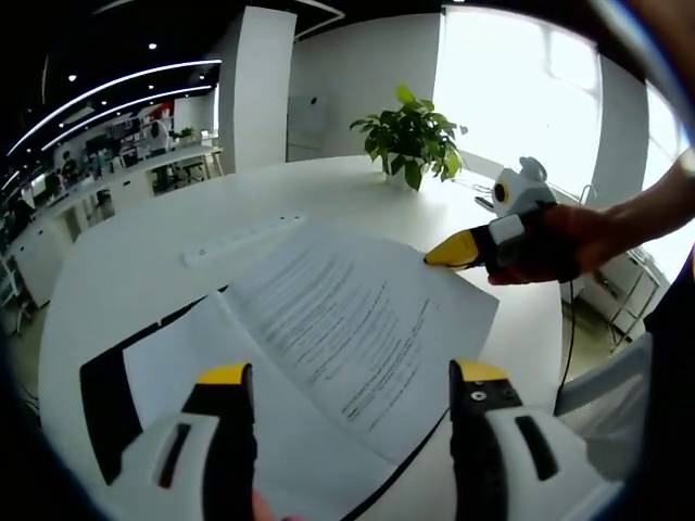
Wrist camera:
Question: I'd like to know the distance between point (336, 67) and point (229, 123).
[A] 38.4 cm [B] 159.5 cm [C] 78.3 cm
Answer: [B] 159.5 cm

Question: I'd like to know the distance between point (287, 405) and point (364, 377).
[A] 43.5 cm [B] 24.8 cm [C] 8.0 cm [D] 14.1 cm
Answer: [C] 8.0 cm

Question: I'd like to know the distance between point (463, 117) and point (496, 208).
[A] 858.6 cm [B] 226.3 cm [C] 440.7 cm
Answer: [B] 226.3 cm

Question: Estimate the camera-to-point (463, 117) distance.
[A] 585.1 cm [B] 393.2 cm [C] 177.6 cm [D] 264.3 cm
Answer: [C] 177.6 cm

